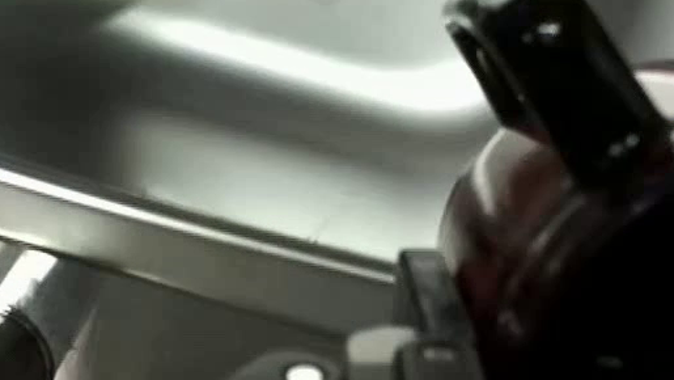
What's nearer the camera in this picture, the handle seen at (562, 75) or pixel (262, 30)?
Pretty sure it's the handle seen at (562, 75).
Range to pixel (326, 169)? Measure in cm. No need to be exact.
Close to 45 cm.
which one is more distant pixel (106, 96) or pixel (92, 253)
Pixel (106, 96) is further.
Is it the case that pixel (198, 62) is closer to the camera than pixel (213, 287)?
no
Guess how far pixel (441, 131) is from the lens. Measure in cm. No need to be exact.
Pixel (441, 131) sits about 46 cm away.
